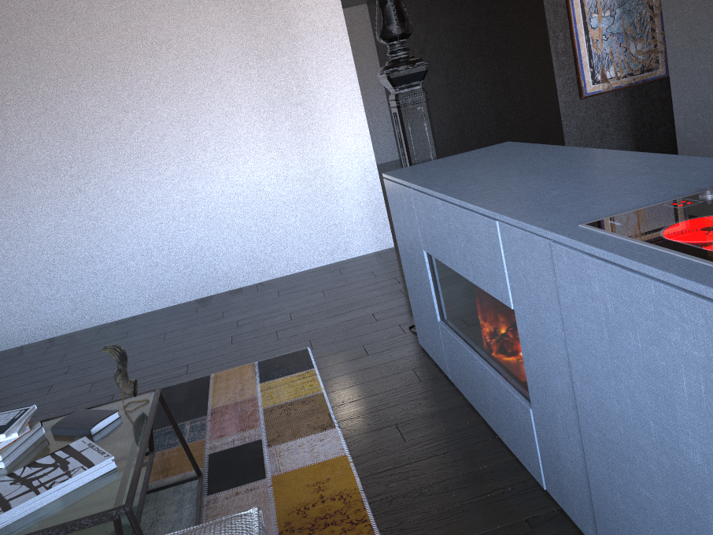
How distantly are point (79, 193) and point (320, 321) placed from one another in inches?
84.1

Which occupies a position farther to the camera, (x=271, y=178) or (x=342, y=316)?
(x=271, y=178)

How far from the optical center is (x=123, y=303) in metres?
5.13

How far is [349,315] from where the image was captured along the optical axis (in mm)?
4013

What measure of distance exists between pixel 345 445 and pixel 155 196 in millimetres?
3080

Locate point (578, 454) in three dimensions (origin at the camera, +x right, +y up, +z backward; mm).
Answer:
(535, -450, -1689)

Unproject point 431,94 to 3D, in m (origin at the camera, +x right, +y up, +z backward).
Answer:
(0.93, 2.13, -8.62)

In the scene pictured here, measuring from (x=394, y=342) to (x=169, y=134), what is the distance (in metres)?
2.51

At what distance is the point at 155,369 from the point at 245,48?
2388 millimetres

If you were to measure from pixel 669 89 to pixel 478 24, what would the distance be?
1888 millimetres

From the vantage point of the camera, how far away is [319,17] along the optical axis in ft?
16.3

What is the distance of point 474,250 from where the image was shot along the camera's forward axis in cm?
206

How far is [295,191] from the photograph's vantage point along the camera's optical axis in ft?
17.0

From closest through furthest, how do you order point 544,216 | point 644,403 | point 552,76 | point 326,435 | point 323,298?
point 644,403, point 544,216, point 326,435, point 323,298, point 552,76

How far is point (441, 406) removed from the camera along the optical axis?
268 cm

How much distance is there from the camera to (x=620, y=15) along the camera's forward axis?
17.4 ft

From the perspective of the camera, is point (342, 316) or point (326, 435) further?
point (342, 316)

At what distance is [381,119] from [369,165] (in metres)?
6.04

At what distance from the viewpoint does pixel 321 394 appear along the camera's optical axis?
9.90 feet

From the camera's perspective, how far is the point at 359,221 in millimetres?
5324

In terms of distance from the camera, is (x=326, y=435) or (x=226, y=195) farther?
(x=226, y=195)

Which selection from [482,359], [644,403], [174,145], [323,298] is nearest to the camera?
[644,403]

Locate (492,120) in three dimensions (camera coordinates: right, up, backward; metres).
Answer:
(1.34, 1.45, -6.87)
